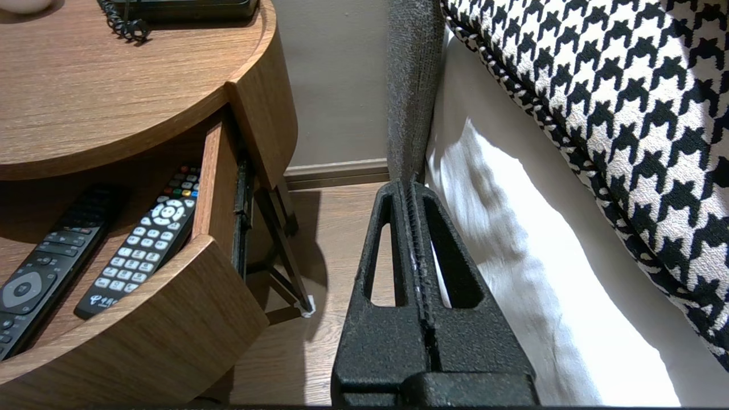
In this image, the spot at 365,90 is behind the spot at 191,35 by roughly 433mm.
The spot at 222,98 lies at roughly 345mm from the camera.
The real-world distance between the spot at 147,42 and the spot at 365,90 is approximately 510mm.
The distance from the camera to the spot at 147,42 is 408mm.
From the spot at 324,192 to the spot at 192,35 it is 710mm.
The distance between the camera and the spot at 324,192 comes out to 1104mm.
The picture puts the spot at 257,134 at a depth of 390mm.
